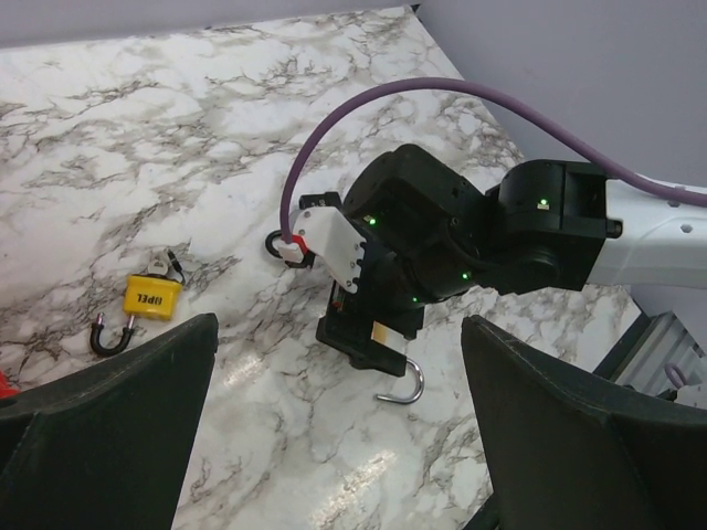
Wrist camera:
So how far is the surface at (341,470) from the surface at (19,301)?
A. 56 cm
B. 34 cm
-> B.
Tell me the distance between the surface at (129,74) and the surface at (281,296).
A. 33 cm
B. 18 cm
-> A.
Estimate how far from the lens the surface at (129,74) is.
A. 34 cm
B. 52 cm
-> B.
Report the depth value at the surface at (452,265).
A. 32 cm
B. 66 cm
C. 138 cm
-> A.
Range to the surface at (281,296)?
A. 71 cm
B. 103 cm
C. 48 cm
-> C.
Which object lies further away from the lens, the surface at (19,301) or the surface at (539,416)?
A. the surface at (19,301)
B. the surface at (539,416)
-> A.
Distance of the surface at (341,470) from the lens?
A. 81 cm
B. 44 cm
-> B.
